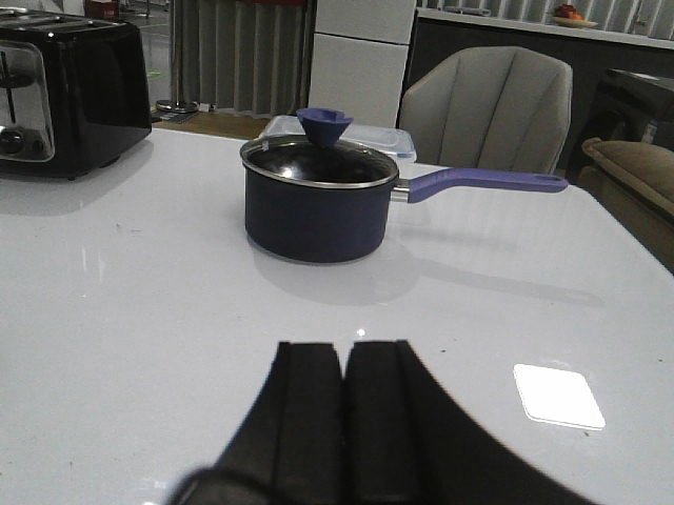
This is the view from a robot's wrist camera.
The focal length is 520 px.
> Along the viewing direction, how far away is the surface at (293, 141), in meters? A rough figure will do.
0.58 m
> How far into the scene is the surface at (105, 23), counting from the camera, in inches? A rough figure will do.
28 in
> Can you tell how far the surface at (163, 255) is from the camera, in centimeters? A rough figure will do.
52 cm
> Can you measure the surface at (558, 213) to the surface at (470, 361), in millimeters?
426 mm
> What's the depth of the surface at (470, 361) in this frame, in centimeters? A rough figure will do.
42 cm
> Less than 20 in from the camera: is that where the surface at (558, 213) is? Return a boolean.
False
